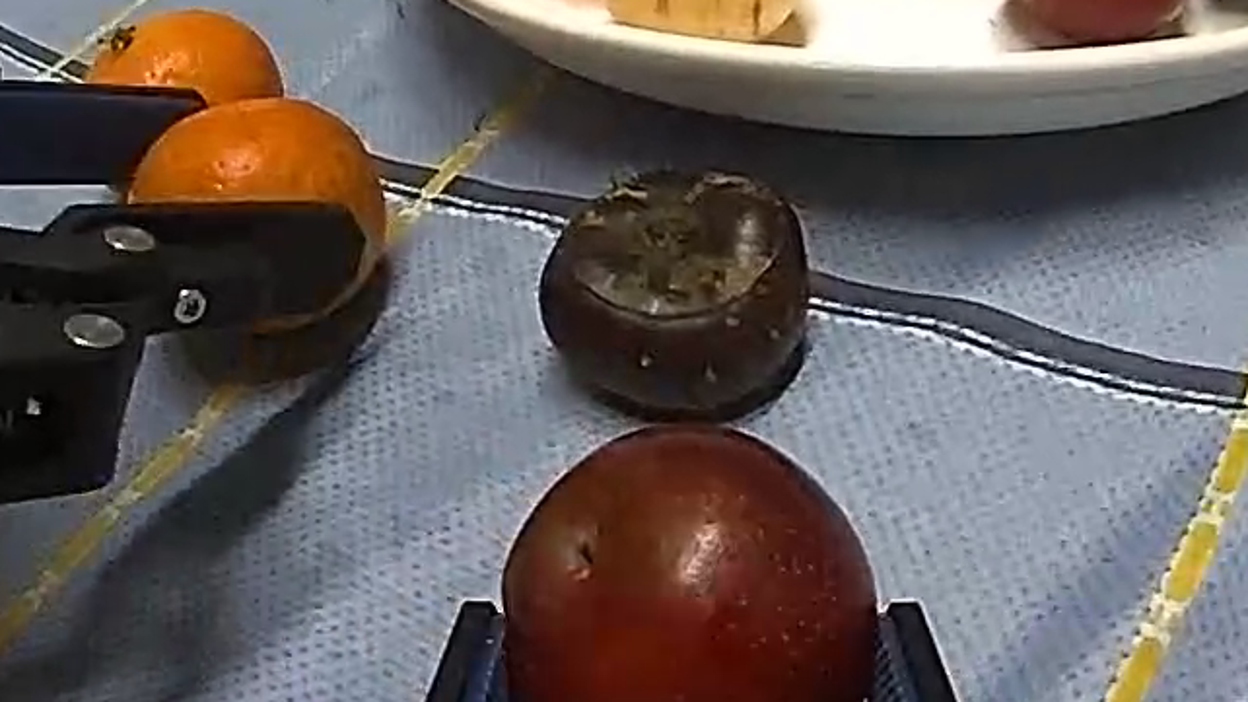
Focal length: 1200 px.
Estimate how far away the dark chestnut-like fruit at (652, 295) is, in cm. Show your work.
Actual size ≈ 4.0 cm
Endpoints: (541, 295), (809, 295)
Size in pixels = 809 - 541 = 268 px
Distance = focal length × actual size / size in pixels = 1200 × 4.0 / 268 = 17.9 cm
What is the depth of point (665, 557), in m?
0.109
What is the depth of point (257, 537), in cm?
17.9
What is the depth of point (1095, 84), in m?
0.174
